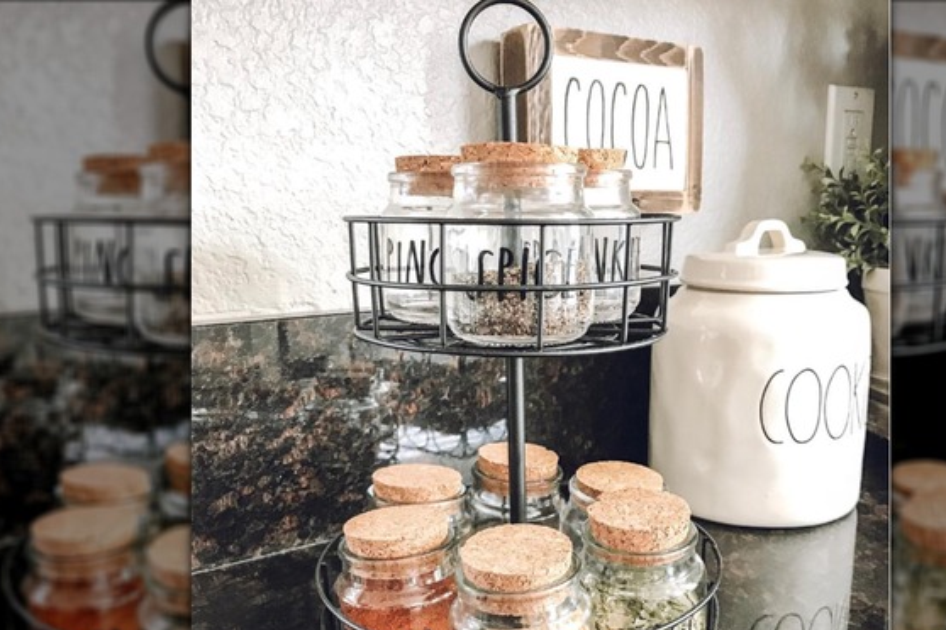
Determine whether the jar with dark seasoning at column 519, row 246 is narrower than 4.6 inches. Answer yes or no.
Answer: yes
Need the round cork stopper at column 519, row 153's length. A rough figure will do.
Answer: 2 inches
What would a ruler say the jar with dark seasoning at column 519, row 246 is, lengthwise? A rough figure will do.
Answer: 4 inches
